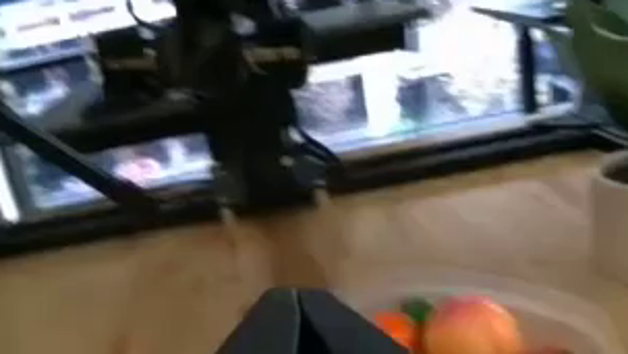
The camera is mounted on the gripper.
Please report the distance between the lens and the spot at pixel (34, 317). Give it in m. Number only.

0.582

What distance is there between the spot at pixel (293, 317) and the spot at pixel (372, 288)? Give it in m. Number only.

0.470

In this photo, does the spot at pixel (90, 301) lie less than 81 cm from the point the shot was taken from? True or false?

true

